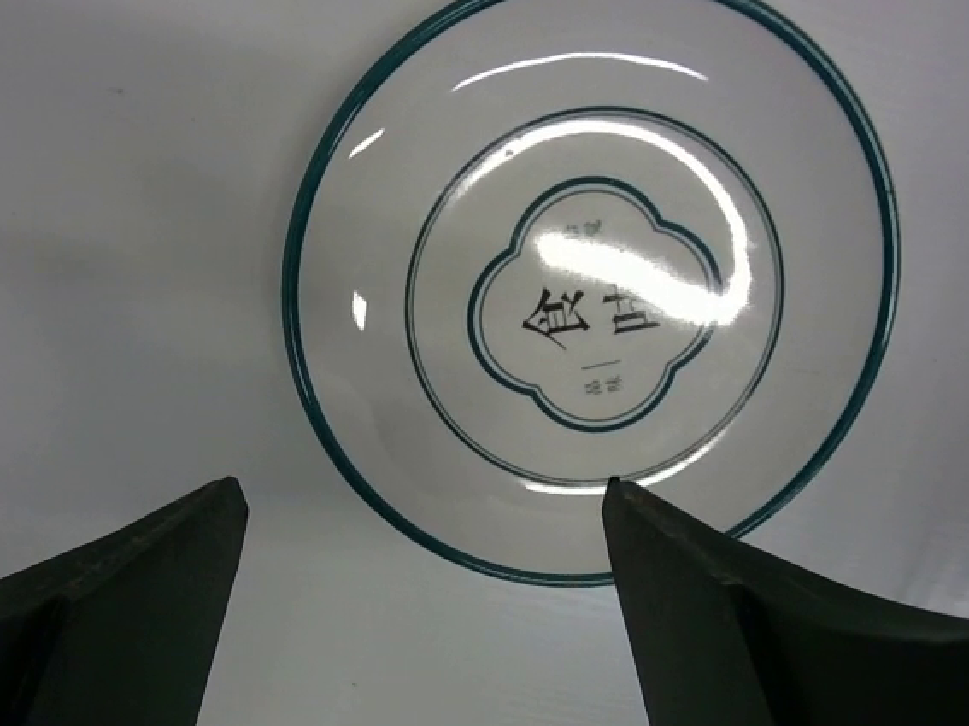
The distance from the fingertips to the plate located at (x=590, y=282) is 9.6 centimetres.
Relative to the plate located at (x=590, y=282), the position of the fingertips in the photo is lower.
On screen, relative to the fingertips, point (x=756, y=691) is lower.
